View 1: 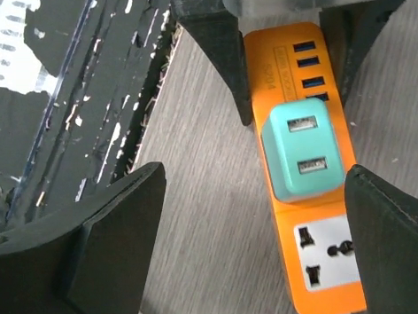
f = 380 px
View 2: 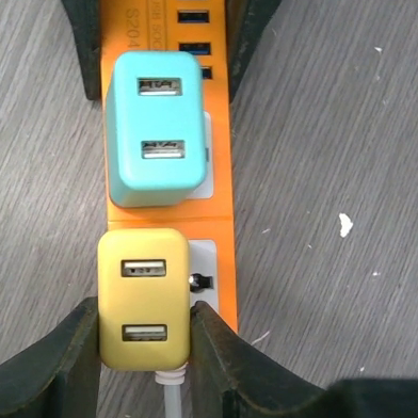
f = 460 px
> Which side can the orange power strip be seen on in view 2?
Left
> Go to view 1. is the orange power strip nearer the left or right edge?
Right
